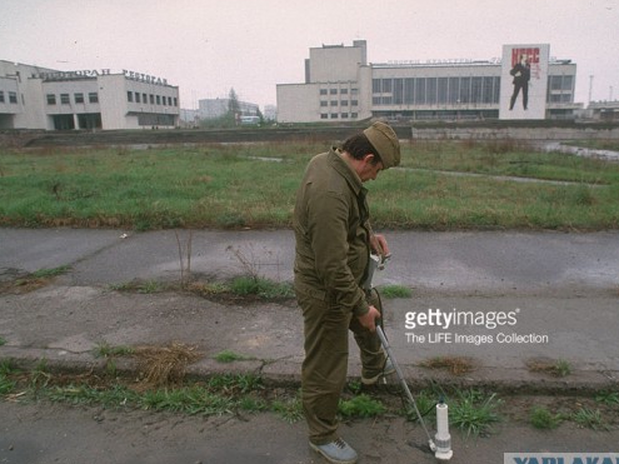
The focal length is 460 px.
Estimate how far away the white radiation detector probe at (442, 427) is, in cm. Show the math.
Opposite edges: (439, 401), (446, 460)
Real size: about 32.7 cm
Size in the image = sqrt((446 - 439)^2 + (460 - 401)^2) = 59 px
Depth = focal length * real size / size in the image = 460 * 32.7 / 59 = 254.9 cm
